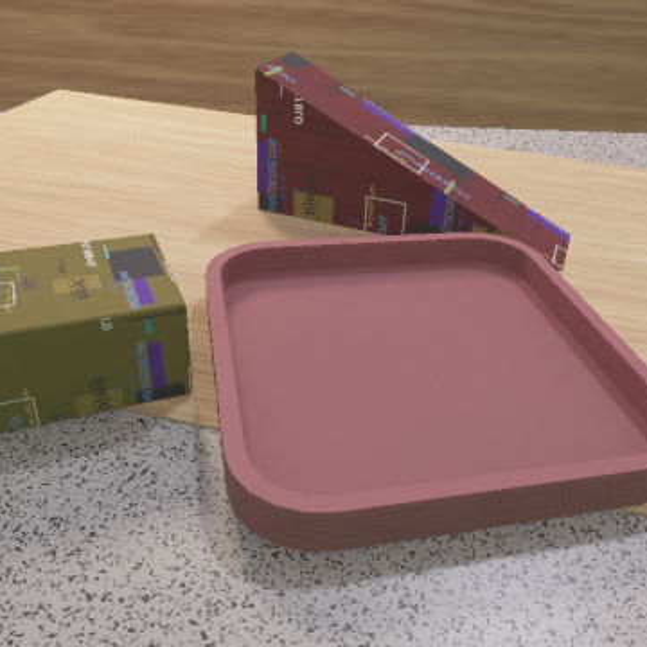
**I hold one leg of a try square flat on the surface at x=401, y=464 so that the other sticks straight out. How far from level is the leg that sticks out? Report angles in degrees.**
90°

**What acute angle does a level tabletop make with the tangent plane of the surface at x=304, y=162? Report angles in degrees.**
90°

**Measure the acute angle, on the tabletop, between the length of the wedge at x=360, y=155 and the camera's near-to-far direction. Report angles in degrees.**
70°

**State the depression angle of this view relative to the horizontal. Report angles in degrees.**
33°

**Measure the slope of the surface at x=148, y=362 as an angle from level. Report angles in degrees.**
90°

